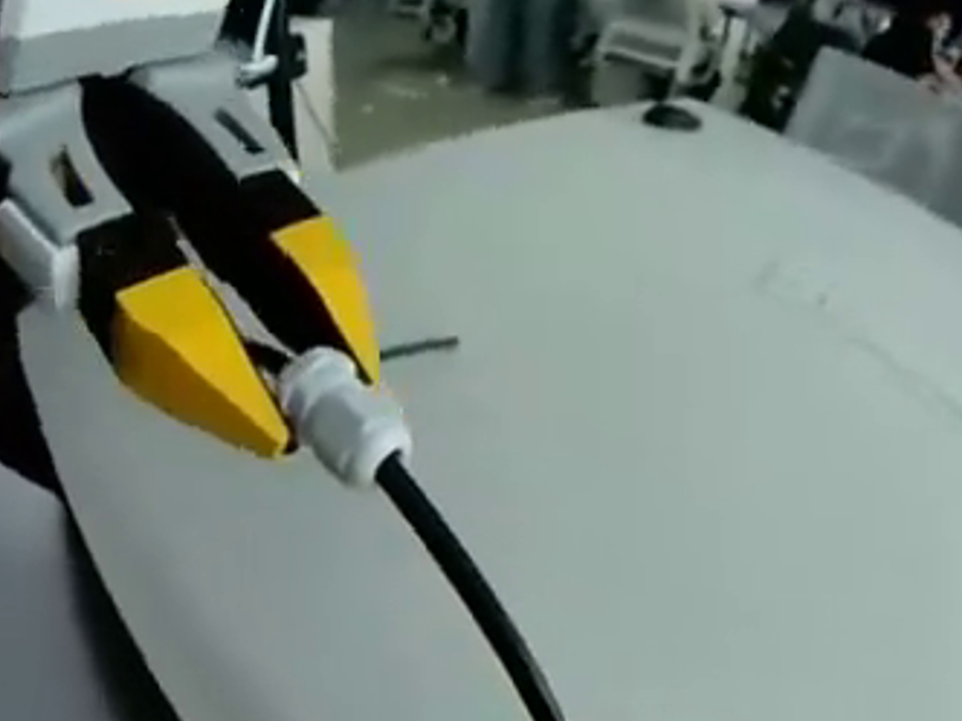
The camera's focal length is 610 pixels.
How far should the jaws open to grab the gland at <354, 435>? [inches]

About 0.7in.

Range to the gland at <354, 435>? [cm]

About 11.1cm from the camera.

